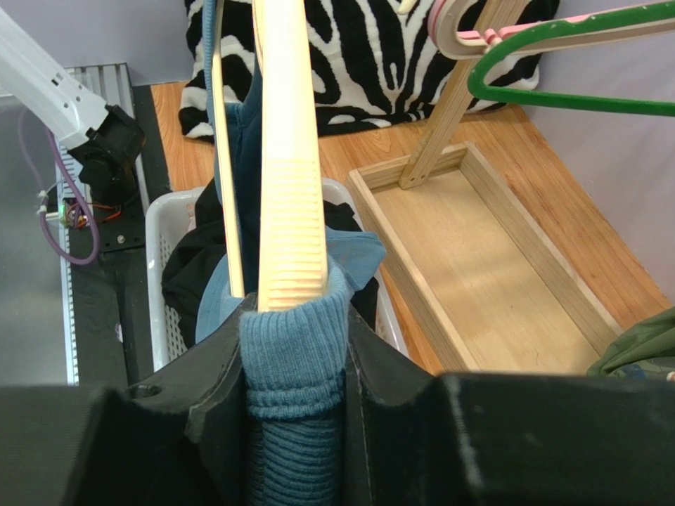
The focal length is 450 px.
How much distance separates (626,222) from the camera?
794 mm

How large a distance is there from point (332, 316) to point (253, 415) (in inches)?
1.03

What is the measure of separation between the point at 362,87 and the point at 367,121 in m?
0.077

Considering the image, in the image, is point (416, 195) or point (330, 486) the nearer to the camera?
point (330, 486)

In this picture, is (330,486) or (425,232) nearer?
(330,486)

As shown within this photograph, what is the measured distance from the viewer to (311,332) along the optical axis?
0.308 ft

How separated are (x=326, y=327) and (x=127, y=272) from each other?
58.1 cm

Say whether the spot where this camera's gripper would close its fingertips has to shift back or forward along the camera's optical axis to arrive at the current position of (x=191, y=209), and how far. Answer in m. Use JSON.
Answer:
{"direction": "forward", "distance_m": 0.422}

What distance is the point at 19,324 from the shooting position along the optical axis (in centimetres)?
53.5

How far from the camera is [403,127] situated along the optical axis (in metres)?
0.856

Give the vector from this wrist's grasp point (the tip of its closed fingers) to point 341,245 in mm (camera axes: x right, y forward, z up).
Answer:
(18, 356, 25)

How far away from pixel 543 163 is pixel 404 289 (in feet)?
1.393

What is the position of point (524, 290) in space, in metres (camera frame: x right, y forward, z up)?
(0.278, 0.708, -0.056)

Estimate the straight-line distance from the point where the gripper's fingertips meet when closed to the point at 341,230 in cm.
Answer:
41.5

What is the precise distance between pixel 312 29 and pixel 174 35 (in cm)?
28.5

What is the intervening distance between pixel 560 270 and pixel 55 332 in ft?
2.301

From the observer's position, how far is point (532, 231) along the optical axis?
2.356ft

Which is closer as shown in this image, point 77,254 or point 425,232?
point 77,254

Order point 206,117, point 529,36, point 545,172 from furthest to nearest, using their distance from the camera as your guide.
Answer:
point 545,172, point 206,117, point 529,36

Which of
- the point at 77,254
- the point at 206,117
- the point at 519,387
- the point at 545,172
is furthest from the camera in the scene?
the point at 545,172

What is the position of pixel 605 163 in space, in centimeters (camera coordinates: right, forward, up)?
(45.2, 80.7, 15.2)

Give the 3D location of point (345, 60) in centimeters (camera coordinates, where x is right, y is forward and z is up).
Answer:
(1.2, 72.0, 30.5)

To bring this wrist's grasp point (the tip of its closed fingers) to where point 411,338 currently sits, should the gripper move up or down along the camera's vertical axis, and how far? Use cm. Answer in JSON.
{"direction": "down", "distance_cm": 10.0}

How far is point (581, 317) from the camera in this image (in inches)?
26.79

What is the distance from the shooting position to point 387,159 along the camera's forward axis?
0.807 metres

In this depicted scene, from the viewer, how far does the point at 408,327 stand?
636 mm

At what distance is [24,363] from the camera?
0.513 meters
